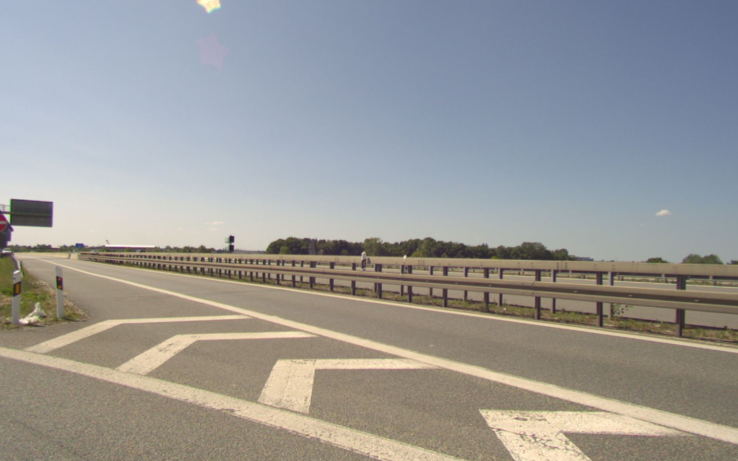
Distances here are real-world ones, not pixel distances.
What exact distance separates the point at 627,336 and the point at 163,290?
45.4ft

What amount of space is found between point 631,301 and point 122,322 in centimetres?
944

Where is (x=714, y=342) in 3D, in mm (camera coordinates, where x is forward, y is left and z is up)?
(7844, -5333, -1683)

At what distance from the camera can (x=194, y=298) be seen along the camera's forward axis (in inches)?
527

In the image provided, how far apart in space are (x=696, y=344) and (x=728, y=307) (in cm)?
94

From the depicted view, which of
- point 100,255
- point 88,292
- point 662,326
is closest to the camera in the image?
point 662,326

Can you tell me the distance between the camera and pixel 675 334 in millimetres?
8710

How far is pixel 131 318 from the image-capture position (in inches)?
386

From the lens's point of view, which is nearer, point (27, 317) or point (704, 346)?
point (704, 346)

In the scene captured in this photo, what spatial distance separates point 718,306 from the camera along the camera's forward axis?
7.76 meters

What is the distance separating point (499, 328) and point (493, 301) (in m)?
5.41

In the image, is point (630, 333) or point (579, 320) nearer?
point (630, 333)

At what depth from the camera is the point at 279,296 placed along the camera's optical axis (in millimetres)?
14287

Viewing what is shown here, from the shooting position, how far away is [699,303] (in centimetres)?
797

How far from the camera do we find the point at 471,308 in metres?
12.6

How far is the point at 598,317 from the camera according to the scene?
10950 mm

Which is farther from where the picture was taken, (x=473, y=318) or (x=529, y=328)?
(x=473, y=318)

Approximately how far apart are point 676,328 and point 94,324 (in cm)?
1115

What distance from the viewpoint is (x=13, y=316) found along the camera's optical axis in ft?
33.2

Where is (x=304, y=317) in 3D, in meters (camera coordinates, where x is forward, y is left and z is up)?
(9.68, 1.31, -1.70)

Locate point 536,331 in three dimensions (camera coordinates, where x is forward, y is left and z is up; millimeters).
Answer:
(8233, -2767, -1639)

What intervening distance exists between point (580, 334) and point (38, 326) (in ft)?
31.9

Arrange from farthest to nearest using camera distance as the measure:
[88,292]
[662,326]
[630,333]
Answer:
[88,292], [662,326], [630,333]
